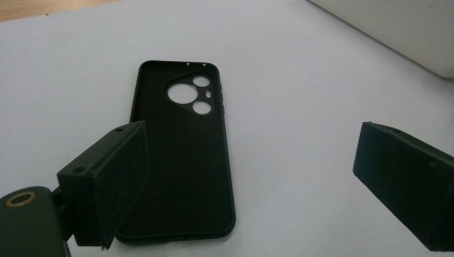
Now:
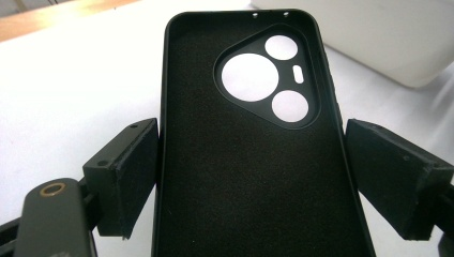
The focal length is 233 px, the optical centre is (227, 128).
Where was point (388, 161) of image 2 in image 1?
on the gripper
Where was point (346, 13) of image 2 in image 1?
[395, 10]
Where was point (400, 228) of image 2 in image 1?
on the gripper
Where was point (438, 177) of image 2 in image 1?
on the gripper
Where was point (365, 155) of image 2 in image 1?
on the gripper
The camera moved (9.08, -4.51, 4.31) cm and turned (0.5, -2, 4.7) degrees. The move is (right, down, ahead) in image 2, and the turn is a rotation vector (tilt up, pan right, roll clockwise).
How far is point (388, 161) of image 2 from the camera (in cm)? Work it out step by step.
Match in image 1: it moves with the camera, so can't triangulate
Estimated depth ≈ 7.3 cm
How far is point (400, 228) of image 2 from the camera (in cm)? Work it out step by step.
Match in image 1: it moves with the camera, so can't triangulate
Estimated depth ≈ 7.0 cm
